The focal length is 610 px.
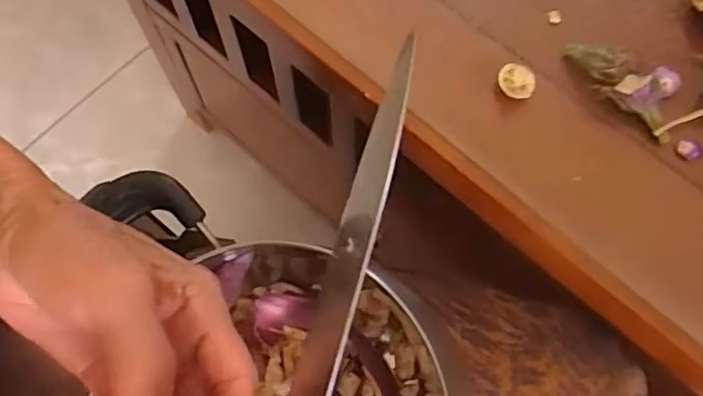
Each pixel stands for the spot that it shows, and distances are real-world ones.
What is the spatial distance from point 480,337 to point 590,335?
0.06m

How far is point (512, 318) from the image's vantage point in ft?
1.16

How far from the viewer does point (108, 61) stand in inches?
36.37

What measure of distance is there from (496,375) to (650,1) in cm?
24.5

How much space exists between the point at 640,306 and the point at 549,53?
0.15 m

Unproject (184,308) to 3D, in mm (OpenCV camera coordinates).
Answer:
(-64, 43, 235)

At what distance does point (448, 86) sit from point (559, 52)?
0.07m

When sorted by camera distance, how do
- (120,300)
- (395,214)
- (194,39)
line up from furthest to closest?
(194,39), (395,214), (120,300)

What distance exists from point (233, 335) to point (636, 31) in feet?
0.96

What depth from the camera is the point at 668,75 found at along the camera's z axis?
0.34 m

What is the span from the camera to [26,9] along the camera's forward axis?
0.97m

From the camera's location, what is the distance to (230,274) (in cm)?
33.5

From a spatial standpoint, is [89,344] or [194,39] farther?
[194,39]

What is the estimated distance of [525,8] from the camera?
1.205ft

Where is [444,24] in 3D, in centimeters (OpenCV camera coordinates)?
(5.6, -10.4, 36.7)

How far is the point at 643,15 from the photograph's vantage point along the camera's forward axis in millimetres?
370

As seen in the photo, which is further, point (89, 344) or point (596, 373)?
point (596, 373)

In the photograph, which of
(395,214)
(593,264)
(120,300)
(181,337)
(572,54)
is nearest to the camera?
(120,300)

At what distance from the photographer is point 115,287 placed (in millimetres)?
206

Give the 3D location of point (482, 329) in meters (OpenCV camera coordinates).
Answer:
(0.075, 0.075, 0.349)

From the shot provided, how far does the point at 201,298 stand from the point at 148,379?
4.2cm

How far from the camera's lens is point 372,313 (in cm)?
35.4

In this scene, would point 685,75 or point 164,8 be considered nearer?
point 685,75
